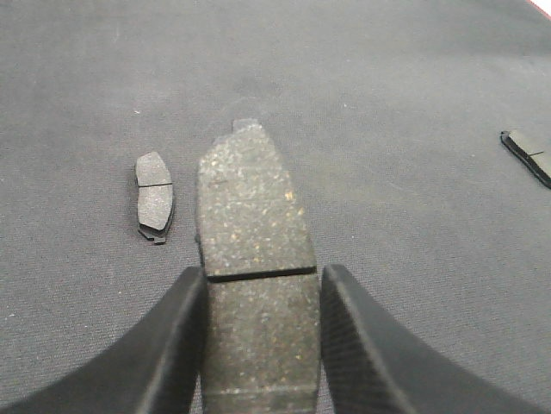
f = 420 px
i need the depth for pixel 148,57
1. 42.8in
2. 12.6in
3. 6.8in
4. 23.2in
4
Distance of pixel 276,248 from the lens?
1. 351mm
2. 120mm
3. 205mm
2
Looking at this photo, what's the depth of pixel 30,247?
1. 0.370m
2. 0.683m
1
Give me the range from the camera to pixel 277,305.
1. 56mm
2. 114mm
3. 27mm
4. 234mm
2
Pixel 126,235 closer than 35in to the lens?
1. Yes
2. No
1
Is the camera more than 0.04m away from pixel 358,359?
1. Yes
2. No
1
